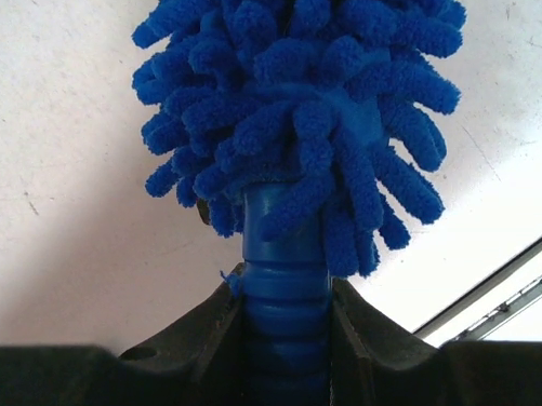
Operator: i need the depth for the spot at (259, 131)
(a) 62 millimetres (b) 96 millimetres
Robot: (b) 96 millimetres
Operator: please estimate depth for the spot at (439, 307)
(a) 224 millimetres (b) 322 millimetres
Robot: (a) 224 millimetres
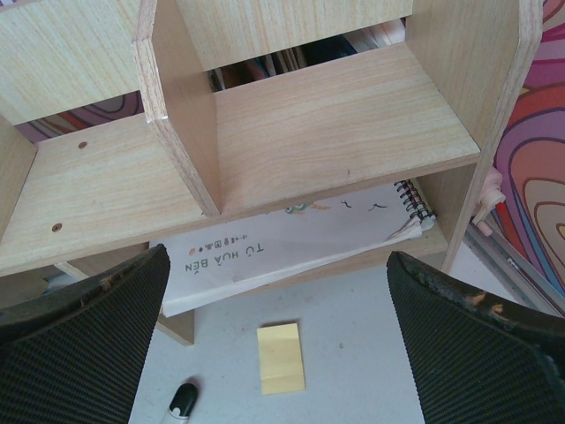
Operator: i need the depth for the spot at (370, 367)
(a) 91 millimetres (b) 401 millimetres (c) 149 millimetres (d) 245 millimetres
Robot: (b) 401 millimetres
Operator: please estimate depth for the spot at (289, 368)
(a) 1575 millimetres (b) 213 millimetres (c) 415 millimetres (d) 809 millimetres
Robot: (c) 415 millimetres
